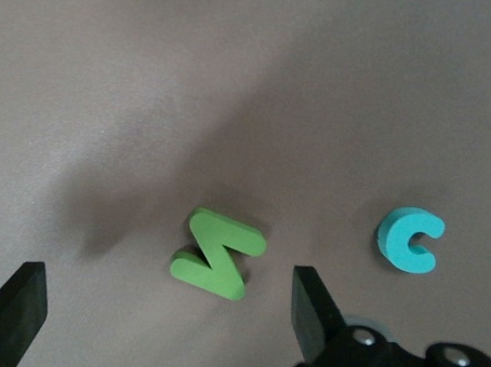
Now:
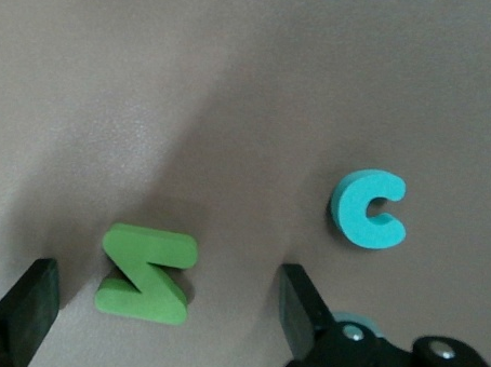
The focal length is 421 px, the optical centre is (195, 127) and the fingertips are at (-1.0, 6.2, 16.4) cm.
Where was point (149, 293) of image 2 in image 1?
[218, 270]
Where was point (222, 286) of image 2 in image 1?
[278, 276]
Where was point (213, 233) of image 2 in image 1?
[278, 232]
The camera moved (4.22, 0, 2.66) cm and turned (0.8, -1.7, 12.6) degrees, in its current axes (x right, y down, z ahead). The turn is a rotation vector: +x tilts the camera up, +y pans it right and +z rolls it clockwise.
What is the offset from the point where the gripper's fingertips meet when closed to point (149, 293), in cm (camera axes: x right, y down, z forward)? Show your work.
Match in image 1: (218, 270)
Lens distortion: small
Without the rotation = (218, 270) rotated by (-0.8, 1.7, -12.6) degrees = (262, 267)
Disparity in x = 262 - 149 = 113 px
Pixels from centre = 262 - 195 = 67 px
Depth = (focal length * move right - pixels from centre * move ahead) / disparity = (421 * 4.22 - 67 * 2.66) / 113 = (1776.62 - 178.22) / 113 = 1598.4 / 113 = 14.1 cm
Right of the camera = (x - centre x) * depth / focal length = (149 - 195) * 14.1 / 421 = -1.5 cm
Down from the camera = (y - centre y) * depth / focal length = (293 - 127) * 14.1 / 421 = 5.6 cm
Offset = (right, down, depth) - fingertips = (-1.5, 5.6, 14.1) - (-1.0, 6.2, 16.4) = (-0.5, -0.6, -2.3) cm
Would the fingertips close on that exact spot? yes
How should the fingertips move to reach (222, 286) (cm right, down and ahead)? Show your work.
Match in image 1: (278, 276)
Lens distortion: small
Without the rotation = (278, 276) rotated by (-0.8, 1.7, -12.6) degrees = (323, 260)
Disparity in x = 323 - 222 = 101 px
Pixels from centre = 323 - 195 = 128 px
Depth = (focal length * move right - pixels from centre * move ahead) / disparity = (421 * 4.22 - 128 * 2.66) / 101 = (1776.62 - 340.48) / 101 = 1436.14 / 101 = 14.2 cm
Right of the camera = (x - centre x) * depth / focal length = (222 - 195) * 14.2 / 421 = 0.9 cm
Down from the camera = (y - centre y) * depth / focal length = (286 - 127) * 14.2 / 421 = 5.4 cm
Offset = (right, down, depth) - fingertips = (0.9, 5.4, 14.2) - (-1.0, 6.2, 16.4) = (1.9, -0.8, -2.2) cm
Would the fingertips close on that exact spot? yes
